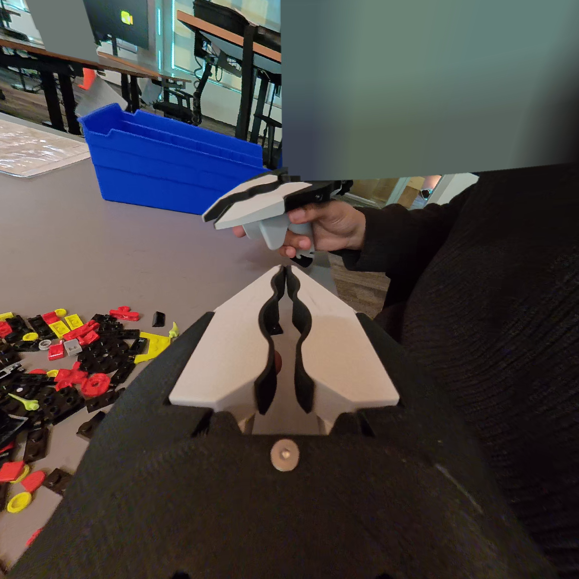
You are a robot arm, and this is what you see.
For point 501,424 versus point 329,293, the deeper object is point 501,424.
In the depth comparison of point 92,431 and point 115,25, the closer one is point 92,431.
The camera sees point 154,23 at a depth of 4974 millimeters.
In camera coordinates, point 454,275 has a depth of 227 millimeters.
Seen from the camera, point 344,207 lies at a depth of 275 millimeters.
